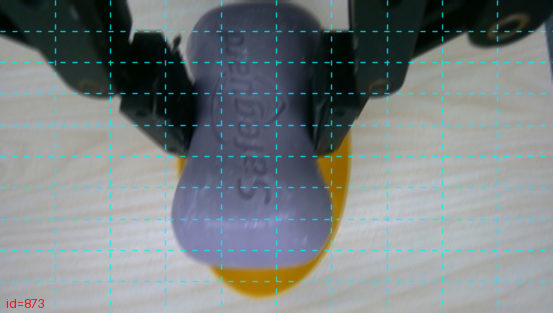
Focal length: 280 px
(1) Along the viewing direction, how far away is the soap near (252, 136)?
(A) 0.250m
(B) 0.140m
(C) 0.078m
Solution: (C) 0.078m
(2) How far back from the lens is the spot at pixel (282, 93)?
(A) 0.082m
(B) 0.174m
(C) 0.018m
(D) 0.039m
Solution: (A) 0.082m
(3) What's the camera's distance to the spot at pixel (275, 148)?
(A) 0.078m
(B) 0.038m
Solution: (A) 0.078m
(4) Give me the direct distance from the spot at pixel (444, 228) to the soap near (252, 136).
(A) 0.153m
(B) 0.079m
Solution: (A) 0.153m
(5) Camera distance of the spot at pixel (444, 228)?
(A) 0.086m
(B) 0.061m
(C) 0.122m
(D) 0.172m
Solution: (D) 0.172m
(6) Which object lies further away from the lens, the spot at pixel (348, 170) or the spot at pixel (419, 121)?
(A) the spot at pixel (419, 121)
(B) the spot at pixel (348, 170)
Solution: (A) the spot at pixel (419, 121)
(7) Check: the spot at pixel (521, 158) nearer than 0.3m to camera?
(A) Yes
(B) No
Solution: (A) Yes
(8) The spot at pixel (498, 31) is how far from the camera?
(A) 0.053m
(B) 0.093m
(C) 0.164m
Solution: (A) 0.053m
